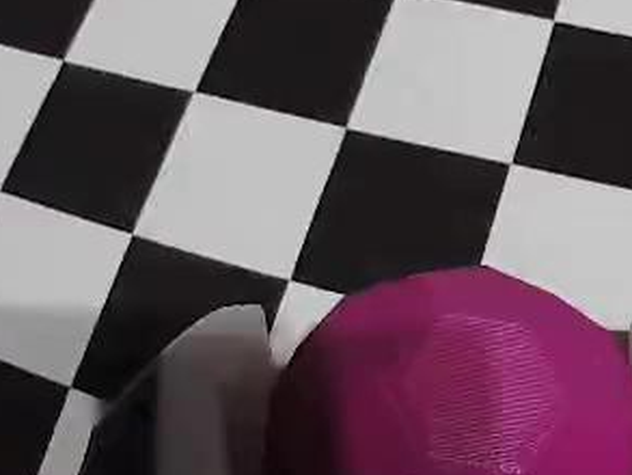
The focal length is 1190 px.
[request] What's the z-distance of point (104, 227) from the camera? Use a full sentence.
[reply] The estimated depth of point (104, 227) from the camera is 0.139 meters.
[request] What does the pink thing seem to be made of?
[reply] It seems to be made of plastic, possibly 3D printed.
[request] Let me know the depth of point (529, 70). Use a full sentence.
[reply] In camera coordinates, point (529, 70) has a depth of 0.138 meters.
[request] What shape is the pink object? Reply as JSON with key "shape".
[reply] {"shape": "rounded"}
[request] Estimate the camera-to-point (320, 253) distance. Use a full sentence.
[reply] The estimated depth of point (320, 253) from the camera is 0.133 meters.
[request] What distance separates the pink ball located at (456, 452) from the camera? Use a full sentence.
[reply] The pink ball located at (456, 452) appears at a camera distance of 0.101 meters.
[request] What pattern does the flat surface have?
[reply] It has a black and white checkered pattern.
